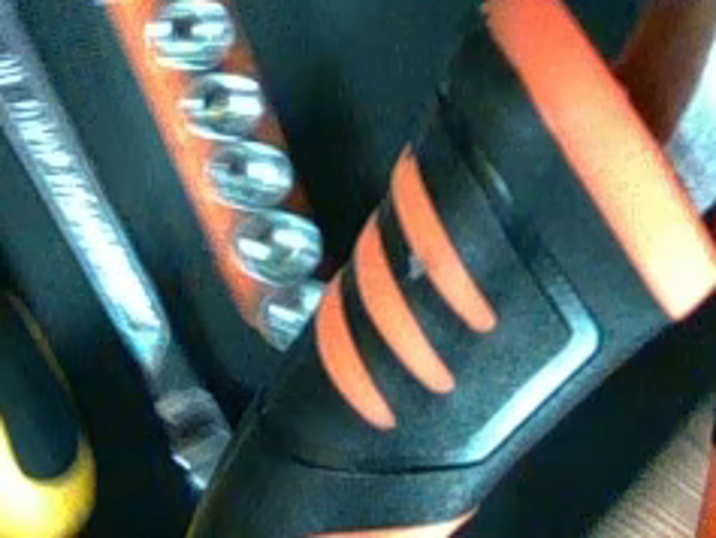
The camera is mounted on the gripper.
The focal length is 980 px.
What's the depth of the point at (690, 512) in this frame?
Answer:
28.4 centimetres
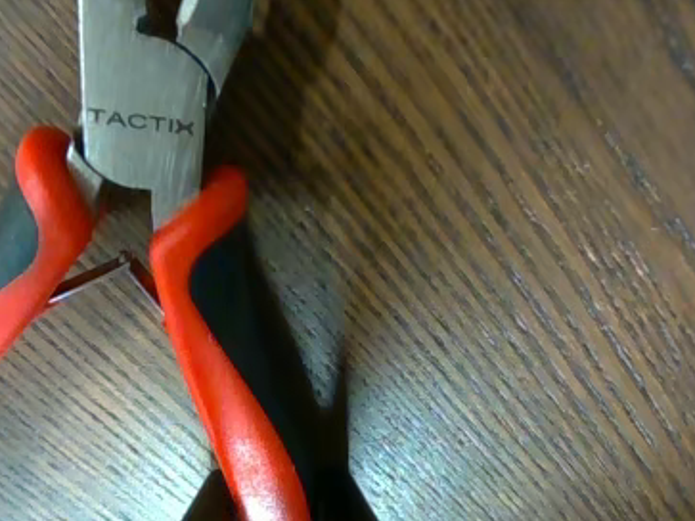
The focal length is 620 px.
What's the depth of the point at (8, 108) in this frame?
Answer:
7.0 centimetres
